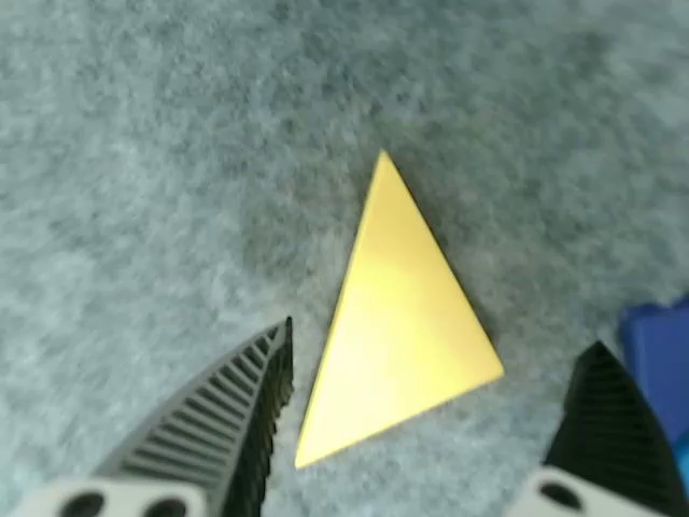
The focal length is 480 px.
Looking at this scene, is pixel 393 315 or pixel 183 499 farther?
pixel 393 315

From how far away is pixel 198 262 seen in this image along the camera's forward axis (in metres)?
0.138

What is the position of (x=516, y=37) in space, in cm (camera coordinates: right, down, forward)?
(4.3, -5.5, 12.1)

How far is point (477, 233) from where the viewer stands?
0.134 m

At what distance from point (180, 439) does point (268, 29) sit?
96mm

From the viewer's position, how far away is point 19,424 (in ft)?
0.521

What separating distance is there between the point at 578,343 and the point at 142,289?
0.419 feet

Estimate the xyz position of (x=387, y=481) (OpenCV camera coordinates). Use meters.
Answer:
(0.014, 0.072, 0.160)

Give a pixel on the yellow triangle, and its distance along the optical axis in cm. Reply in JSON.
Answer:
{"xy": [397, 324], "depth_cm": 14.2}

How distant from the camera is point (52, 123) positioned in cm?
12.9

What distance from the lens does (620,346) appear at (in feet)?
0.473

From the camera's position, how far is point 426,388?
0.485ft

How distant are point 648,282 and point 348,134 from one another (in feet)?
0.305

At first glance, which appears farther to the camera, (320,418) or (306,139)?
(320,418)

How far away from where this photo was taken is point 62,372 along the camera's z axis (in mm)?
151

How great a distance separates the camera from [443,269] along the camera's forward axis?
13.7 cm

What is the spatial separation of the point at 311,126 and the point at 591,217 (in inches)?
3.11
